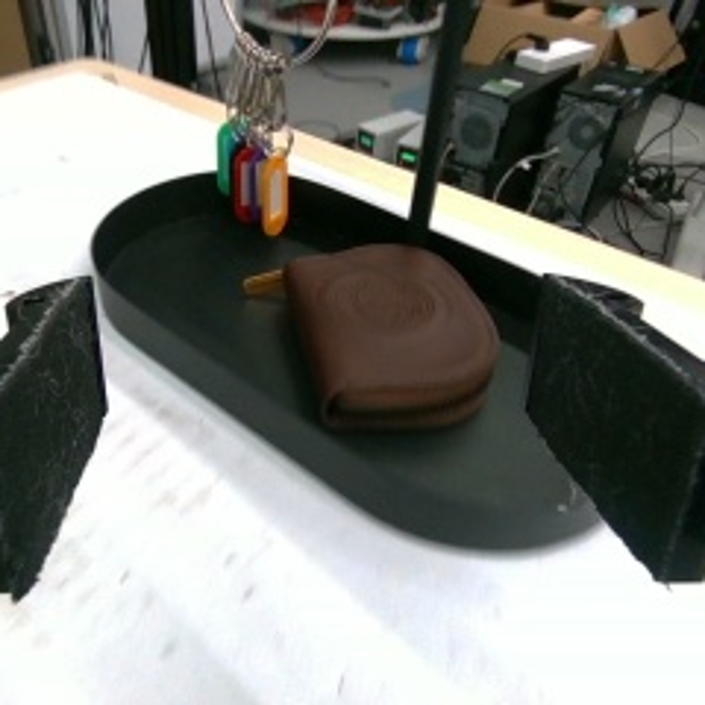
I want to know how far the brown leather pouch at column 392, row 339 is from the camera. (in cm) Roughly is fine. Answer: 28 cm
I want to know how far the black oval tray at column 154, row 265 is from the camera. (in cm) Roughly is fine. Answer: 37 cm
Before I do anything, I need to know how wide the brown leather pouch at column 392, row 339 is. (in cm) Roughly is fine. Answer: 9 cm
